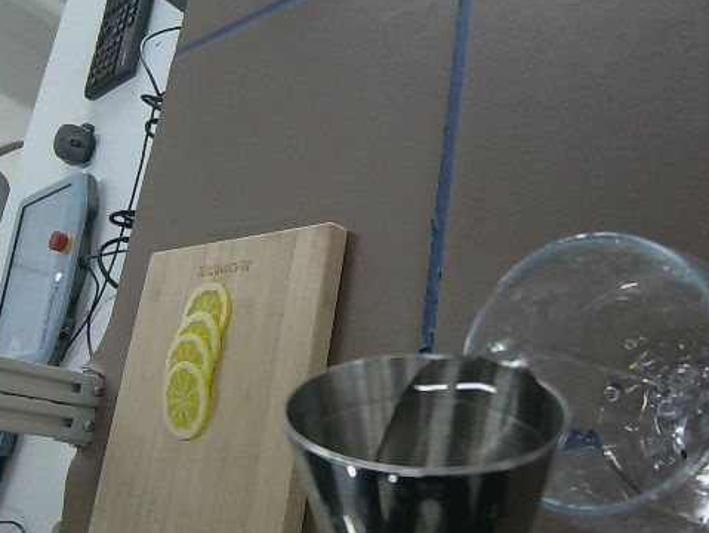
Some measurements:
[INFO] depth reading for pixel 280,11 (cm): 66.9
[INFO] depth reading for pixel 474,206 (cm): 43.9
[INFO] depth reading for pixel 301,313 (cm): 49.2
